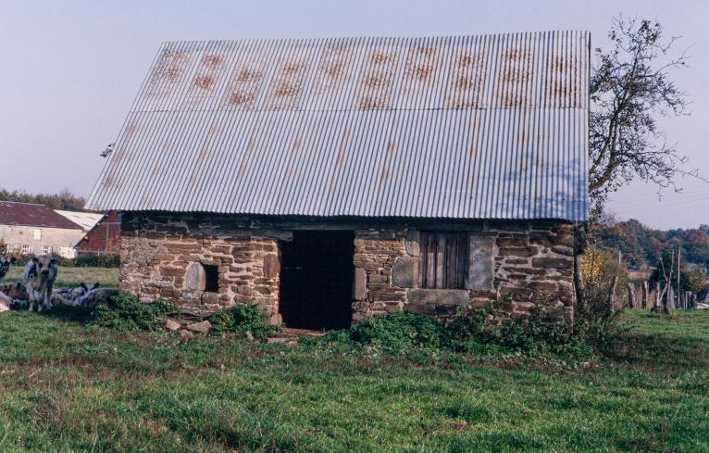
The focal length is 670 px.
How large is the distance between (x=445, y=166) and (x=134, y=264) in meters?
6.62

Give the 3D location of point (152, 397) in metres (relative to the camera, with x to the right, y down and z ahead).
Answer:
(-2.13, 1.80, 7.10)

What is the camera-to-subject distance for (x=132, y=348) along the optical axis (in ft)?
35.0

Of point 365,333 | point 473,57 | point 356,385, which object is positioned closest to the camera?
point 356,385

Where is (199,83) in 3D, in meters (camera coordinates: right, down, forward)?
(-3.67, -3.38, 15.98)

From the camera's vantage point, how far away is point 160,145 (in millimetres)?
14836

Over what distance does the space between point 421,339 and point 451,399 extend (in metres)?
4.46

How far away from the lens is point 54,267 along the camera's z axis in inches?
624

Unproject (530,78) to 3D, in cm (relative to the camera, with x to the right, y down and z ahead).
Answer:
(374, -314, 1430)

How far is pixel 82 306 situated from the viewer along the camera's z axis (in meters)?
15.9

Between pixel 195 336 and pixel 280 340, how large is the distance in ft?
5.24

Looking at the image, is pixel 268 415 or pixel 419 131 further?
pixel 419 131

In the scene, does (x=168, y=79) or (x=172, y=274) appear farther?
(x=168, y=79)

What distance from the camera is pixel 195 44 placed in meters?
17.1

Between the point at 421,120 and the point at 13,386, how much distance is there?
9.26 meters

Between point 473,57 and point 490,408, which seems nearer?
point 490,408

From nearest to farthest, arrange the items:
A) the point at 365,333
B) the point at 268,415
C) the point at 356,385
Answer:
the point at 268,415
the point at 356,385
the point at 365,333

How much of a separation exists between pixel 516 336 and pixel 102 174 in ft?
30.1

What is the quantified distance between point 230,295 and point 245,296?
313 mm

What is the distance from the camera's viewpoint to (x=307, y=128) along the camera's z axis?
14547mm

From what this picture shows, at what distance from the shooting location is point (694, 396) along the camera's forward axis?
837 cm

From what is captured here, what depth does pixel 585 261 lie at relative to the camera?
26.7 m

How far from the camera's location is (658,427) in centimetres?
685
